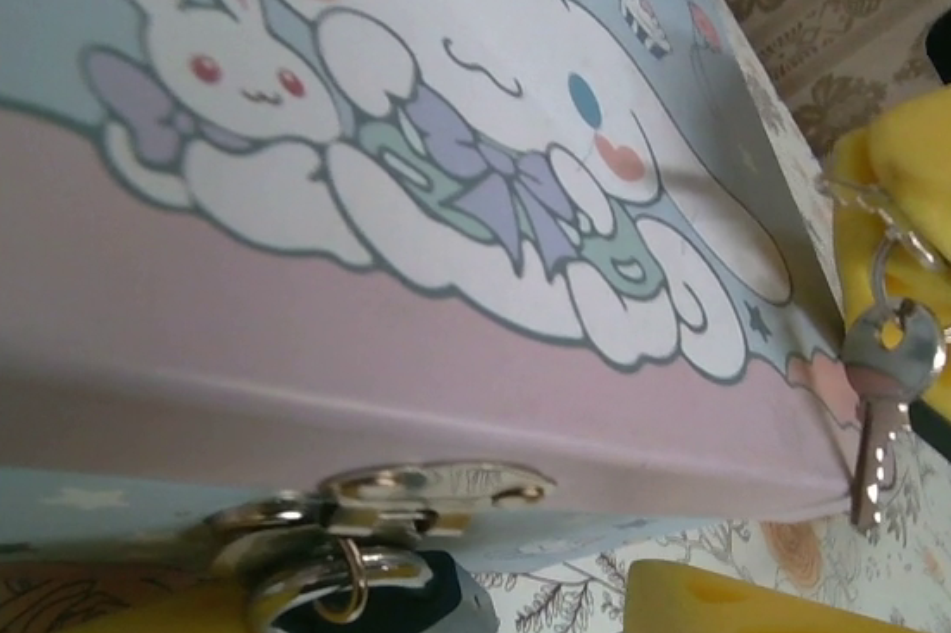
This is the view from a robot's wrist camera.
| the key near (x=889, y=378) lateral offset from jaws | Right: 5.9cm |
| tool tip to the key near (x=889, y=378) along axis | 1.2cm |
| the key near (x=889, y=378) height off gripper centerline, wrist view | Up: 2.8cm |
